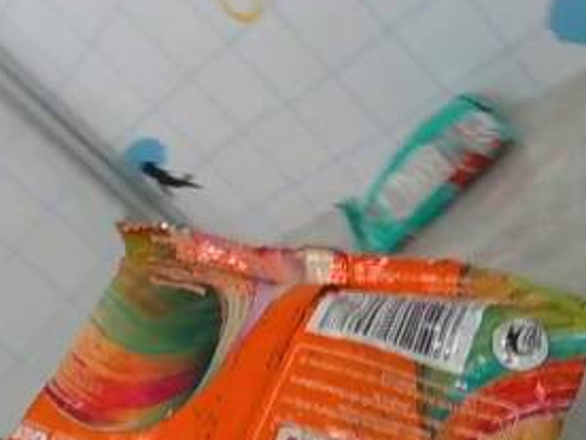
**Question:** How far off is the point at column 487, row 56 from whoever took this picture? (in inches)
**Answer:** 27.0 in

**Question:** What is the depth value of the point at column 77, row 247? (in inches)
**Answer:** 37.7 in

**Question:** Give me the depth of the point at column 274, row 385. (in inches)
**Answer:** 6.8 in

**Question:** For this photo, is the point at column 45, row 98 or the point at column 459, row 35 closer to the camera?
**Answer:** the point at column 459, row 35

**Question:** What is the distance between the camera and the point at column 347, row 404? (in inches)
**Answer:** 6.5 in

